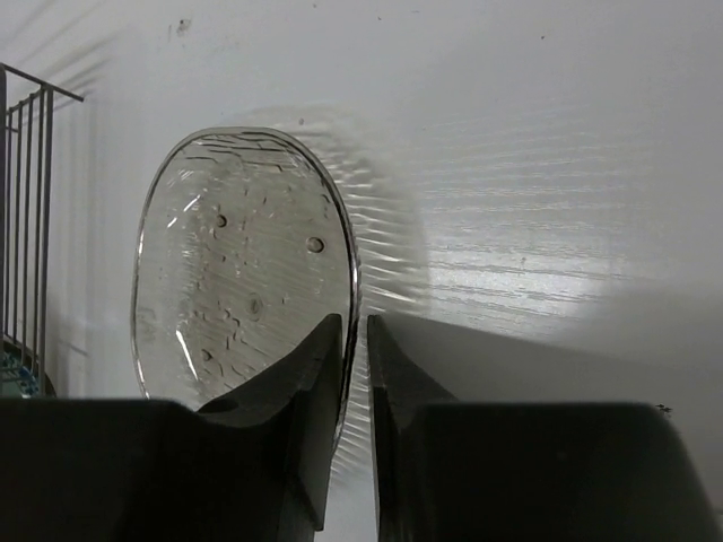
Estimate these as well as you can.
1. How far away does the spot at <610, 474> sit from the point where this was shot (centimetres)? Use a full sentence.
The spot at <610, 474> appears at a camera distance of 3.0 centimetres.
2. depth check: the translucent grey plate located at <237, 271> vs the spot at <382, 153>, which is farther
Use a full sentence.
Comparing the translucent grey plate located at <237, 271> with the spot at <382, 153>, the object at greater depth is the translucent grey plate located at <237, 271>.
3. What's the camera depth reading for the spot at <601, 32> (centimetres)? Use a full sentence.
The scene depth at the spot at <601, 32> is 10.7 centimetres.
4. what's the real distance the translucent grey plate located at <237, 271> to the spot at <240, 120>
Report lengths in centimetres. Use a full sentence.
The direct distance between the translucent grey plate located at <237, 271> and the spot at <240, 120> works out to 6.9 centimetres.
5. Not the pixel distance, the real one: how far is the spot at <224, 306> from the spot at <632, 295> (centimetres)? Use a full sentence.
Between the spot at <224, 306> and the spot at <632, 295>, the distance is 16.6 centimetres.
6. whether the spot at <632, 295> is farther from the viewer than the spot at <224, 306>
No.
